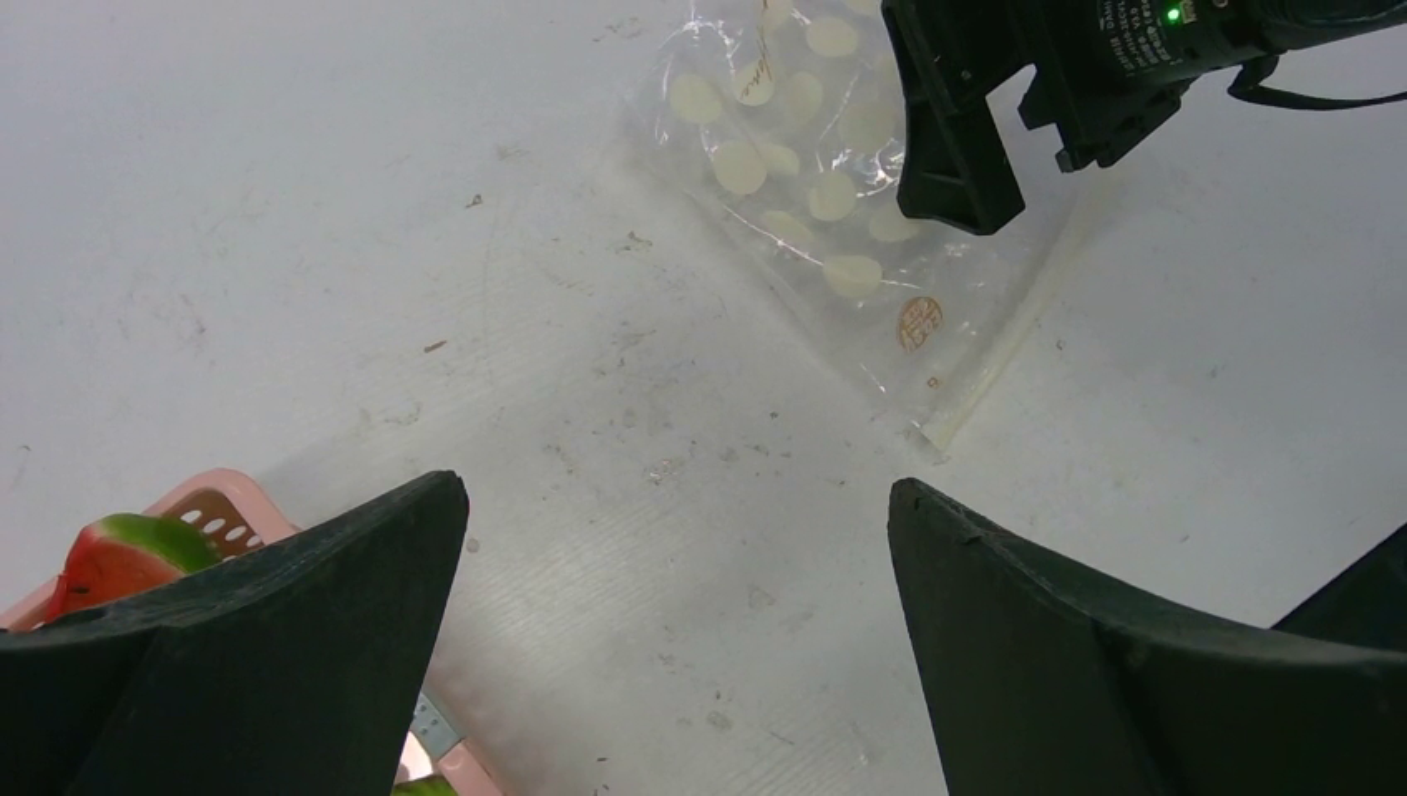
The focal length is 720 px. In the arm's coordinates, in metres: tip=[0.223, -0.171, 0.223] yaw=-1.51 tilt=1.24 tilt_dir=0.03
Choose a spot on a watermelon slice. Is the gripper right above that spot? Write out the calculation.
Watermelon slice: at (133, 551)
Where the gripper would land: (658, 594)
Offset right in the picture ≈ -0.183 m
Offset up in the picture ≈ 0.001 m
Picture right, in the arm's axes = (cos(yaw), sin(yaw)) = (cos(-1.51), sin(-1.51)) = (0.061, -0.998)
Picture up, in the arm's axes = (-sin(yaw), cos(yaw)) = (0.998, 0.061)
Move = offset right × picture right + offset up × picture up = -0.183 × (0.061, -0.998) + 0.001 × (0.998, 0.061) = (-0.010, 0.183) m
New position = tip + move = (0.223, -0.171) + (-0.010, 0.183) = (0.213, 0.012) m
Distance to move = √((-0.010)² + 0.183²) = 0.183 m
Lined up (within 0.02 m)? 0.183 ≥ 0.02, so no
